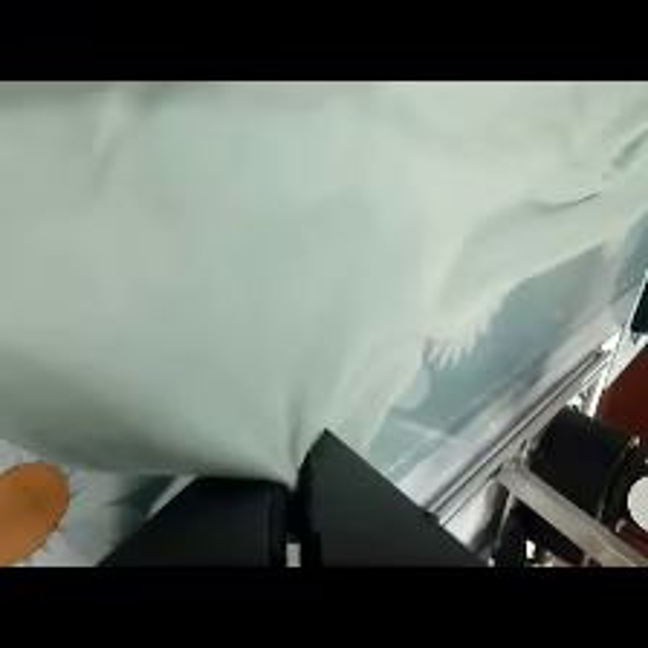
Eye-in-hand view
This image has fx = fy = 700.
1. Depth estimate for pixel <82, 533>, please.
25.0cm
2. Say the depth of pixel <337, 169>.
28.3cm
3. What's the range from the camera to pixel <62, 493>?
23.4cm
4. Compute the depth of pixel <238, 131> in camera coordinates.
23.3cm
